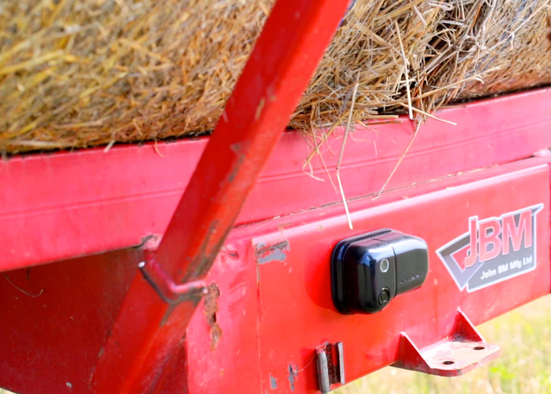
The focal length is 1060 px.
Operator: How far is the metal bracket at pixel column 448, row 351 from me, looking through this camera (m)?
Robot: Around 1.321 m.
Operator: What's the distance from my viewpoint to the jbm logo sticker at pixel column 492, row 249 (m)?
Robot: It's about 1.404 m away.
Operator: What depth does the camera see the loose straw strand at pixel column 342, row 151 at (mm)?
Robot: Close to 1175 mm.
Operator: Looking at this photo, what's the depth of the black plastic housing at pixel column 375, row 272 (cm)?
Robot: It's 117.0 cm away.
